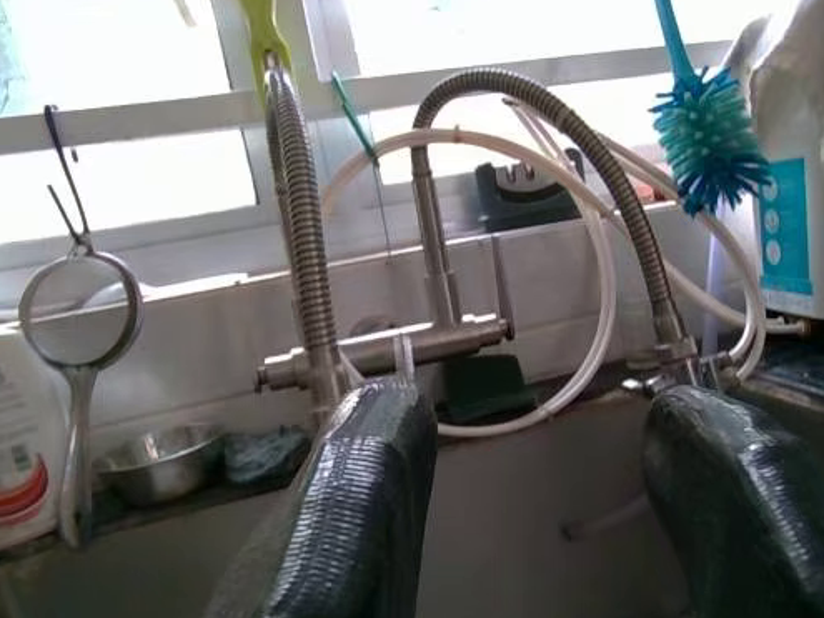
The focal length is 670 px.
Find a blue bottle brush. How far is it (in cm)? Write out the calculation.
Location: (703, 129)
Edge pixels: (656, 102), (730, 75)
Apparent size = √((730 − 656)² + (102 − 75)²) = 79 px
Actual size ≈ 4.7 cm
Depth = focal length × actual size ÷ apparent size = 670 × 4.7 ÷ 79 = 39.9 cm
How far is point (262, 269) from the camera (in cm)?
56.4
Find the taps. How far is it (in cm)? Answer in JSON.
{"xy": [382, 343], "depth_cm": 47.1}
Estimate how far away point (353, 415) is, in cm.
8.5
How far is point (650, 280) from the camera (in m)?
0.404
